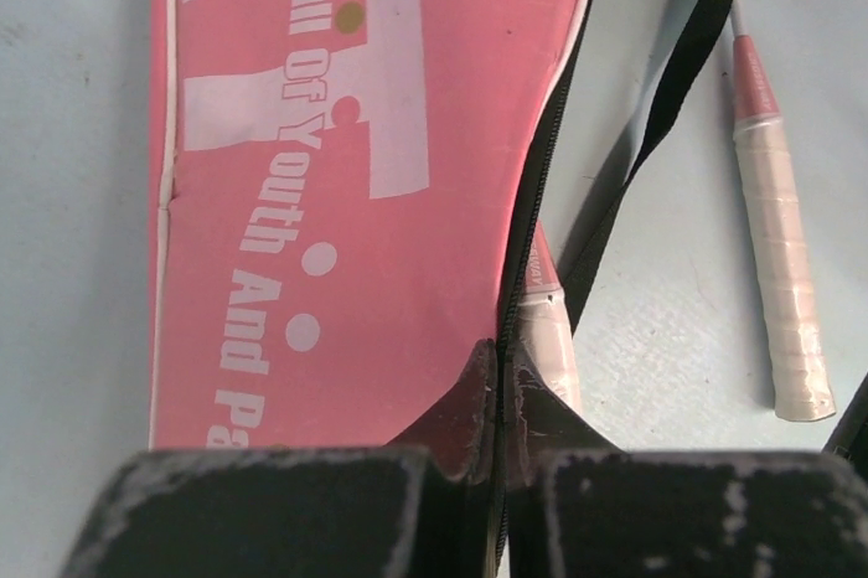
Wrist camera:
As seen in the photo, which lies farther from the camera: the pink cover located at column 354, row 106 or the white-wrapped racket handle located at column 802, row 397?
The white-wrapped racket handle lies farther out.
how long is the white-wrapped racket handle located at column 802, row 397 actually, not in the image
Somewhere around 16.1 centimeters.
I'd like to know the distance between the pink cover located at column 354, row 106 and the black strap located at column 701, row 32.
Around 20.4 centimeters.
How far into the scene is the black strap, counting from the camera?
Close to 29.0 centimeters.
